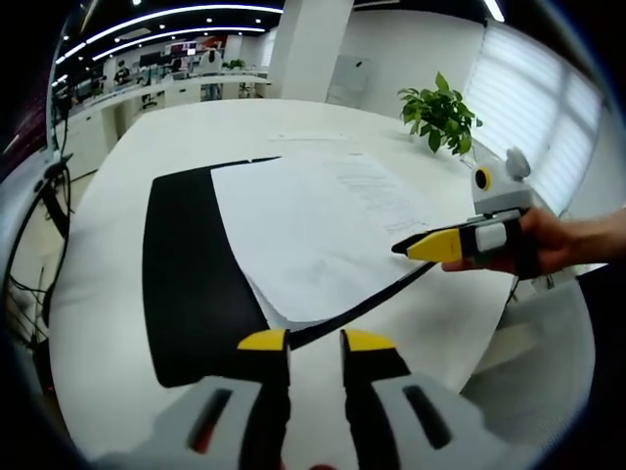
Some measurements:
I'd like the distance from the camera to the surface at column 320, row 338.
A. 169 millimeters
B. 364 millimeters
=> A
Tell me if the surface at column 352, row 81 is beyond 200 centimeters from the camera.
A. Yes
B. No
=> A
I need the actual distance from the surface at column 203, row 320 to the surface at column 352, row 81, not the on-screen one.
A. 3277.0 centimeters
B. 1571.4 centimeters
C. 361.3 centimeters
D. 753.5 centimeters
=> C
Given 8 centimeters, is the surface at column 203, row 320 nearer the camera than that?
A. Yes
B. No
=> B
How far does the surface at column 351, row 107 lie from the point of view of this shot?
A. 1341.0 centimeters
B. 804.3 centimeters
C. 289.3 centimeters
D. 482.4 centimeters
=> C
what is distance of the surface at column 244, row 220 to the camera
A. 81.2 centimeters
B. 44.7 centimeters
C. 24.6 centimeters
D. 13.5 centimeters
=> C
